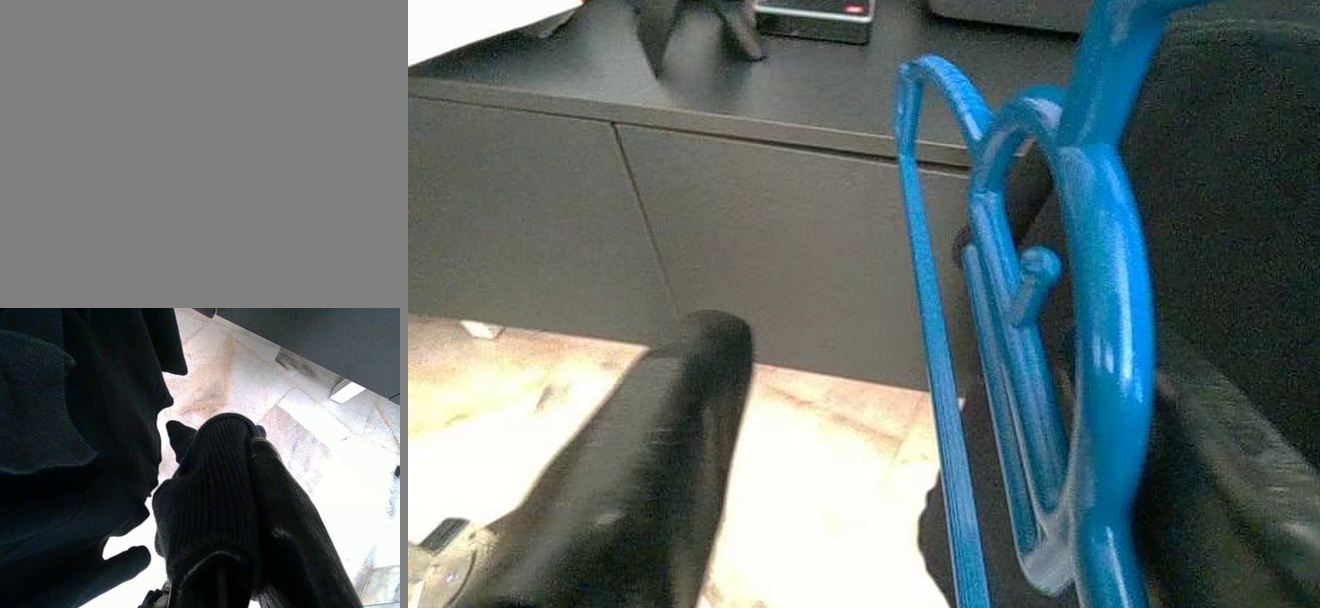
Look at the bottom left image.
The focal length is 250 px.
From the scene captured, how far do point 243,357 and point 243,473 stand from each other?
72.5 centimetres

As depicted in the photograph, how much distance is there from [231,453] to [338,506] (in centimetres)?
72.5

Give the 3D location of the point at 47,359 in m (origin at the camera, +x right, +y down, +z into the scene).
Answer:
(-0.054, -0.034, 0.090)

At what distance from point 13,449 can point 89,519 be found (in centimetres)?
6.8

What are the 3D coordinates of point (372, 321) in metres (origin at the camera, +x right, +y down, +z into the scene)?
(0.227, -0.176, 0.334)

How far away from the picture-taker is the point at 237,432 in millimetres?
75

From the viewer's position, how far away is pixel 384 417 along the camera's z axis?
2.347ft

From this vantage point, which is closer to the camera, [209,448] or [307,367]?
[209,448]

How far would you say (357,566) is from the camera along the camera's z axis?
65.7cm

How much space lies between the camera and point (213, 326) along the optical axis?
28.74 inches

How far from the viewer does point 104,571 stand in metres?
0.171

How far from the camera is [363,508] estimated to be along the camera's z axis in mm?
679

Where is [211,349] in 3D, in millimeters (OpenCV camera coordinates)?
(31, -299, 720)

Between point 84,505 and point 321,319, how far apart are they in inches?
16.05

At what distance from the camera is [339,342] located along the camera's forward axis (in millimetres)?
397

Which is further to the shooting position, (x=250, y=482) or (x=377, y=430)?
(x=377, y=430)

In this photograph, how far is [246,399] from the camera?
2.307 feet

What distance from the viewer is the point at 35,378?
0.288 ft

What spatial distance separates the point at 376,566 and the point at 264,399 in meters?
0.526

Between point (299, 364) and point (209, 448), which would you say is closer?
point (209, 448)

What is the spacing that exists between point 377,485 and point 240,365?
1.645 ft
